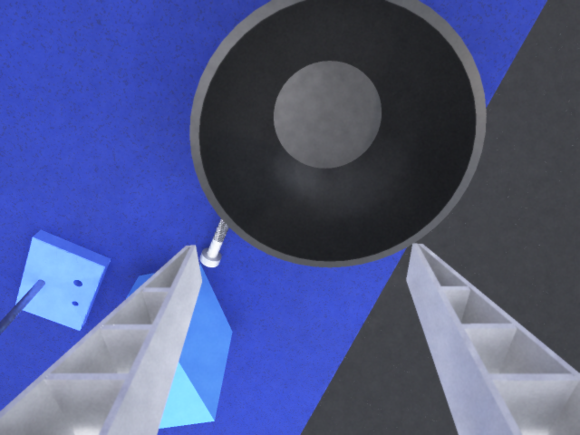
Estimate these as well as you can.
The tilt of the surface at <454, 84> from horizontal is 76°.
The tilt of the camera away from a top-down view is 30°.
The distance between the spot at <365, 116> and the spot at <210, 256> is 0.111 metres.
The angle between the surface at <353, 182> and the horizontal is 47°.
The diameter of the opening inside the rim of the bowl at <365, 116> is 0.098 metres.
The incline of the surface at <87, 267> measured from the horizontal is 0°.
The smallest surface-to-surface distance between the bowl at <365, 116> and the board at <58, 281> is 0.104 metres.
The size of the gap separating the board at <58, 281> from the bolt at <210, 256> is 0.056 metres.
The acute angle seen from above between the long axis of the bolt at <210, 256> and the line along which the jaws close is 65°.
